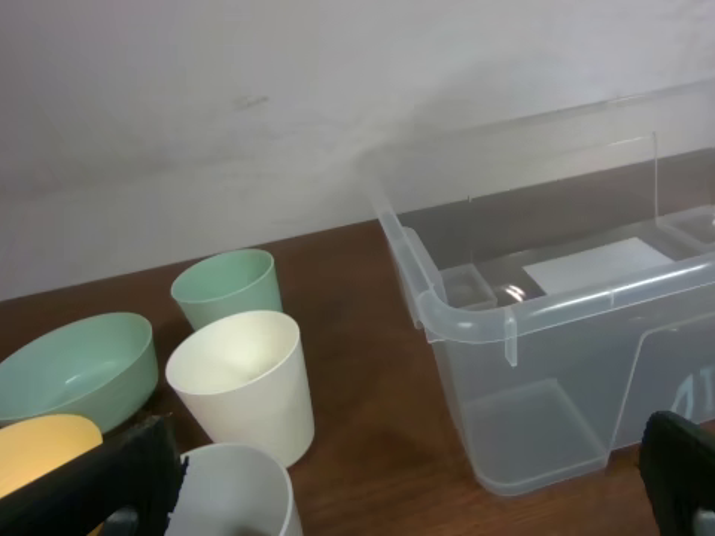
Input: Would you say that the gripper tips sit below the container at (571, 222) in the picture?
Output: Yes.
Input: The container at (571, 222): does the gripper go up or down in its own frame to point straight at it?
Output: Go down.
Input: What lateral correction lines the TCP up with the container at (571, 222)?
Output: Just about 6.1 inches right.
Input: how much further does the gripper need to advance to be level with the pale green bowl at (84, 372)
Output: Around 10.3 inches forward.
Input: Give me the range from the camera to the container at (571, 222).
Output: Depth: 18.9 inches.
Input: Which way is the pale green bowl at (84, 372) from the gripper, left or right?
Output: Hmm, left.
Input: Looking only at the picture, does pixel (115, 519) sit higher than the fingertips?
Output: No.
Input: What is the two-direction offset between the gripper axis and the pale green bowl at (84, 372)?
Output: Shift 11.3 inches left and 7.6 inches down.
